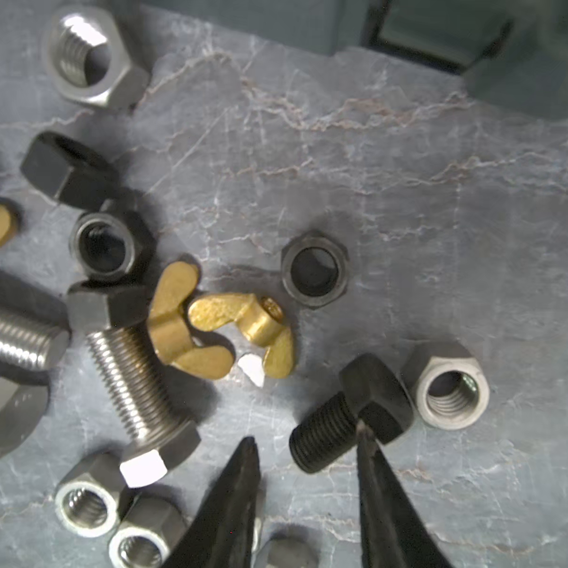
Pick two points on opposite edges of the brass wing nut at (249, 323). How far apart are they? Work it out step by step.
True size ≈ 3.4 cm
Edges: (206, 295), (293, 353)
Size in the image = √((293 − 206)² + (353 − 295)²) = 105 px
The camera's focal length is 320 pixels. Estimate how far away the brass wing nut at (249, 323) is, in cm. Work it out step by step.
Depth = focal length × true size / size in the image = 320 × 3.4 / 105 = 10.4 cm
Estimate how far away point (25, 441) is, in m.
0.13
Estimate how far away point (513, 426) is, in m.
0.12
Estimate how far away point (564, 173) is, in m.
0.10
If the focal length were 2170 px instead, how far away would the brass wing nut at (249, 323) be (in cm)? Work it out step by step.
Depth = focal length × true size / size in the image = 2170 × 3.4 / 105 = 70.3 cm
